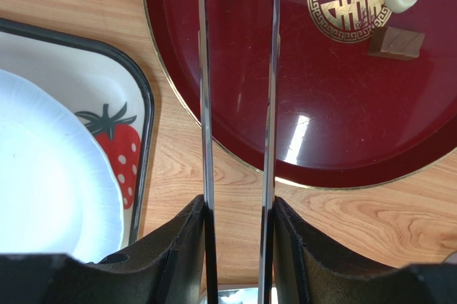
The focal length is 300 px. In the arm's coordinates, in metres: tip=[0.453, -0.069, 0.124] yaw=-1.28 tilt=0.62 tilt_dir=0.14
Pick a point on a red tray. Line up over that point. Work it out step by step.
Red tray: at (356, 123)
Spot straight below the gripper: (226, 155)
Gap right in the picture ≈ 0.111 m
Gap up in the picture ≈ 0.028 m
Picture right, in the arm's axes = (cos(yaw), sin(yaw)) = (cos(-1.28), sin(-1.28)) = (0.287, -0.958)
Picture up, in the arm's axes = (-sin(yaw), cos(yaw)) = (0.958, 0.287)
Move = gap right * picture right + gap up * picture up = 0.111 * (0.287, -0.958) + 0.028 * (0.958, 0.287) = (0.059, -0.098) m
New position = tip + move = (0.453, -0.069) + (0.059, -0.098) = (0.512, -0.167) m
Distance to move = sqrt(0.059^2 + (-0.098)^2) = 0.114 m
Lined up already (within 0.02 m)? 0.114 >= 0.02, so no
